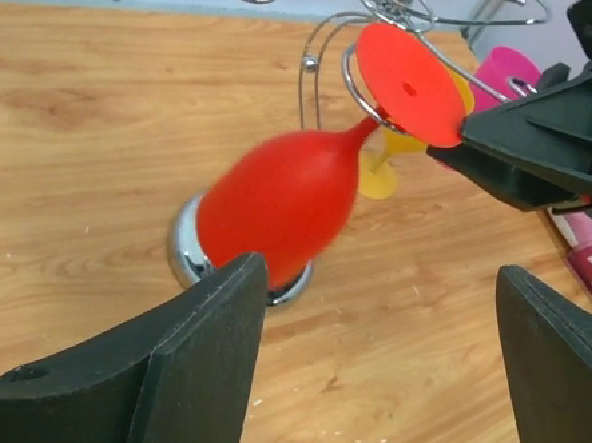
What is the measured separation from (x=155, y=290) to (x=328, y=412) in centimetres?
19.2

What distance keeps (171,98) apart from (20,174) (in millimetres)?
183

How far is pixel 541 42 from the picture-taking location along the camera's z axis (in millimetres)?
919

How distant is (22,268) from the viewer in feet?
1.684

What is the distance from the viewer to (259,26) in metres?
0.794

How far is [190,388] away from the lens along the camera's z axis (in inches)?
3.83

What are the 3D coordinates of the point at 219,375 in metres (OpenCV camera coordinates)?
(-0.014, 0.029, 0.114)

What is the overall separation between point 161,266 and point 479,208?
426 mm

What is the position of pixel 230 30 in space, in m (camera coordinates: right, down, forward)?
(-0.083, -0.252, 0.770)

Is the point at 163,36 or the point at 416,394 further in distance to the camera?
the point at 163,36

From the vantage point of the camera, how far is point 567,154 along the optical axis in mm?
284

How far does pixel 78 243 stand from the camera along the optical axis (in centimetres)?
54.1

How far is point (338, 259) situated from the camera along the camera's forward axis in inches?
24.88

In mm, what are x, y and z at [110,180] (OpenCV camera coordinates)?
(-176, -40, 587)

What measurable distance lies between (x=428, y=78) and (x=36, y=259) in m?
0.380

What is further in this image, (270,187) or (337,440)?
(337,440)

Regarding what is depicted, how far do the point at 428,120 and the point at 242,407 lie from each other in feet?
0.619

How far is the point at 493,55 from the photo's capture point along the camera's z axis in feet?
2.247

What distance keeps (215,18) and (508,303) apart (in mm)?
716

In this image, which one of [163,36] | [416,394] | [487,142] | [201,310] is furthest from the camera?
[163,36]

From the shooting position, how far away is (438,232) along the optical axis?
70.8 centimetres

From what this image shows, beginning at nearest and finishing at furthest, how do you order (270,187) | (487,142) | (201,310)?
1. (201,310)
2. (487,142)
3. (270,187)

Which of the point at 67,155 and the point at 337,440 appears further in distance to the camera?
the point at 67,155
